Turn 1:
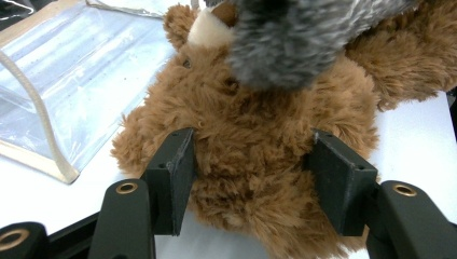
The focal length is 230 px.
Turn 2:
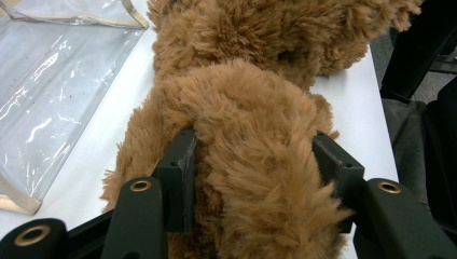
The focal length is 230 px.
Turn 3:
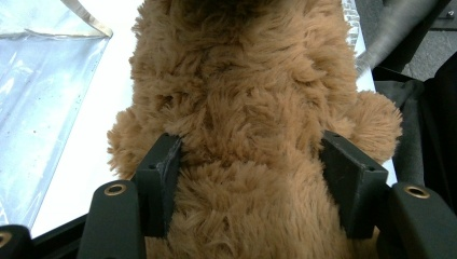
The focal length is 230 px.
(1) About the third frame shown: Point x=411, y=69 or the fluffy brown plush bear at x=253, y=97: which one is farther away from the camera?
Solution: Point x=411, y=69.
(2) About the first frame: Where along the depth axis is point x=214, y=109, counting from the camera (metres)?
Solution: 0.097 m.
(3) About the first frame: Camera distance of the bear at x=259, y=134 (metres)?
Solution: 0.092 m.
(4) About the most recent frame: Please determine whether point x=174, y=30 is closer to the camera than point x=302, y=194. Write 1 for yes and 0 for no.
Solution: 0
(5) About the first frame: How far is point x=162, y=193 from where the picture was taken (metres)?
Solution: 0.069 m.
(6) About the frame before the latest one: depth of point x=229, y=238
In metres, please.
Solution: 0.079 m.
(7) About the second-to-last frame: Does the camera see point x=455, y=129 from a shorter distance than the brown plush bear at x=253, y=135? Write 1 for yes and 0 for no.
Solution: 0
